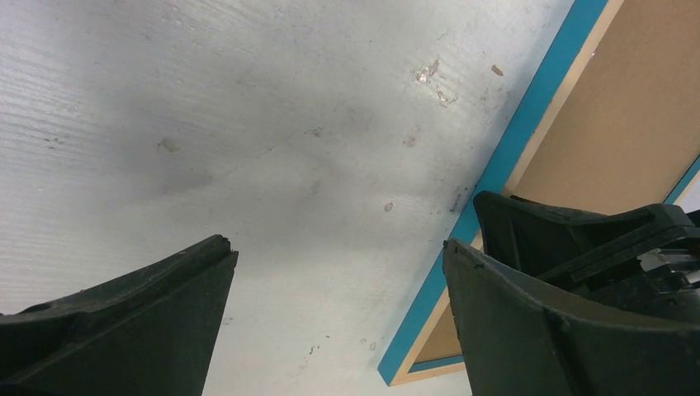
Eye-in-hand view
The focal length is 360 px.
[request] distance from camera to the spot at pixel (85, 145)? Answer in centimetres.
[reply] 14 cm.
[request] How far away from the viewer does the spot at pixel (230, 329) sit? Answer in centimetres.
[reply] 23 cm.
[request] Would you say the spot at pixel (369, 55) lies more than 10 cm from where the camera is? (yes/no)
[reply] Yes.
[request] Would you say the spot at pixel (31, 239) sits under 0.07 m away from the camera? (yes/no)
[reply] No.
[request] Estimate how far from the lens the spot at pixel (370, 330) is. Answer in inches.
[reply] 12 in.
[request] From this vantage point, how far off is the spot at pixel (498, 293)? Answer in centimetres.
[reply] 9 cm.
